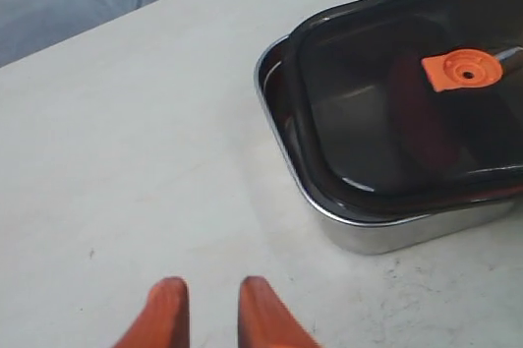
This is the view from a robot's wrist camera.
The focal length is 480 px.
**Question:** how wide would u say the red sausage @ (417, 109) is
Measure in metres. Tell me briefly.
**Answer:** Side to side, the width of the red sausage @ (417, 109) is about 0.023 metres.

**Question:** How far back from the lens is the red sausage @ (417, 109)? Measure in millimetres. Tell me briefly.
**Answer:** Along the camera's viewing axis, the red sausage @ (417, 109) is 252 millimetres out.

